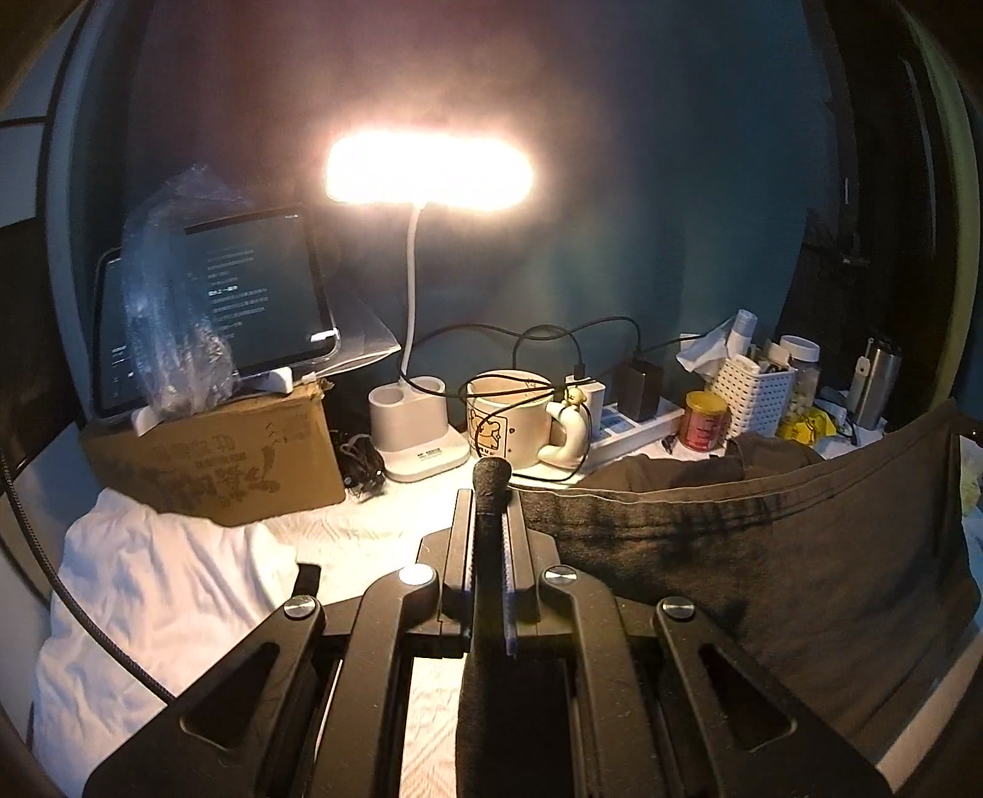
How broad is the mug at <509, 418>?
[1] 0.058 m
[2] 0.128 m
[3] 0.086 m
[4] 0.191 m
[2] 0.128 m
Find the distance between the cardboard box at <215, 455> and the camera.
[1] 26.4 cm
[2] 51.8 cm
[1] 26.4 cm
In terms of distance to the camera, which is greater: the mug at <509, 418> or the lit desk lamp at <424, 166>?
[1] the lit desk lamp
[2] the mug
[2] the mug
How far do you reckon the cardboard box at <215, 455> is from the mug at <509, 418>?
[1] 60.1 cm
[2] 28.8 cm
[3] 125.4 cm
[2] 28.8 cm
